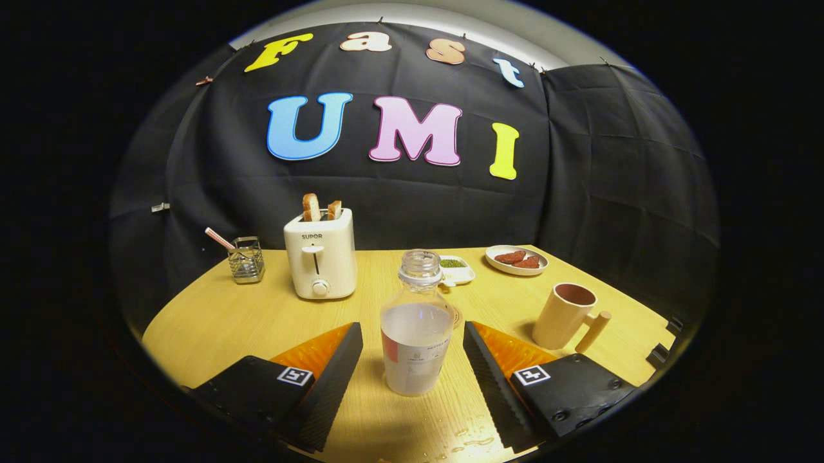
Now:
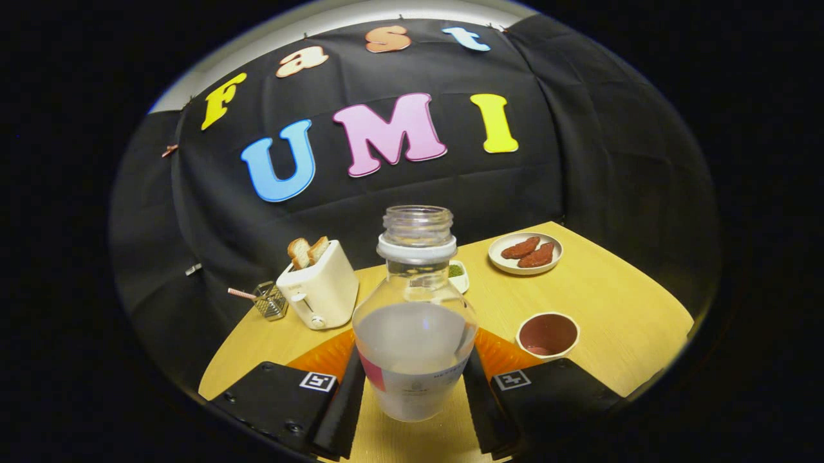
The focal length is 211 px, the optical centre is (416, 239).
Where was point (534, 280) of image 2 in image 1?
[525, 280]
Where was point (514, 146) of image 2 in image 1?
[512, 175]
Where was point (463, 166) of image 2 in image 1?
[468, 180]
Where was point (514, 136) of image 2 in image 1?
[515, 166]
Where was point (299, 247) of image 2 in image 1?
[313, 202]
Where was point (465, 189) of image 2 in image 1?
[464, 200]
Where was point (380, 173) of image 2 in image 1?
[397, 163]
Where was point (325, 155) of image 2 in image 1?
[352, 131]
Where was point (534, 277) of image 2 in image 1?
[525, 278]
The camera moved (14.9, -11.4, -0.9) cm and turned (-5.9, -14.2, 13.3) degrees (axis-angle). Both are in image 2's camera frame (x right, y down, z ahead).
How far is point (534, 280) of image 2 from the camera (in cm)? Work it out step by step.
Match in image 1: (525, 280)
Lens distortion: too large to triangulate
Estimated depth ≈ 41.8 cm
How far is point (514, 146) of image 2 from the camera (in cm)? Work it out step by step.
Match in image 1: (512, 175)
Lens distortion: too large to triangulate
Estimated depth ≈ 71.9 cm
